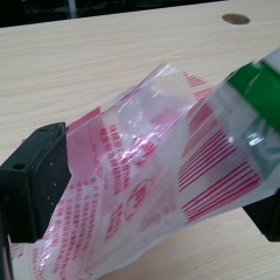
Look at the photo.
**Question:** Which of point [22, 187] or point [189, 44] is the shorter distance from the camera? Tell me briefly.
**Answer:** Point [22, 187], by the look of it.

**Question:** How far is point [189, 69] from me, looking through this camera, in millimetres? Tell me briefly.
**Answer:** Estimated at 353 millimetres.

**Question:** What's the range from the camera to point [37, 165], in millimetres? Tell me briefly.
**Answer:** I'd say 74 millimetres.

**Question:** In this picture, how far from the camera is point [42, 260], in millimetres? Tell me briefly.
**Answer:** Somewhere near 138 millimetres.

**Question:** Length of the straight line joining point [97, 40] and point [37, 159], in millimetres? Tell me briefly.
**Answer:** It comes to 365 millimetres.

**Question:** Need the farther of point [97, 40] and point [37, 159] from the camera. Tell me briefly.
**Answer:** It's point [97, 40].

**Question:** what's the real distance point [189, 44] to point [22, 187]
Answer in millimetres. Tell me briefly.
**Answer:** They're about 384 millimetres apart.

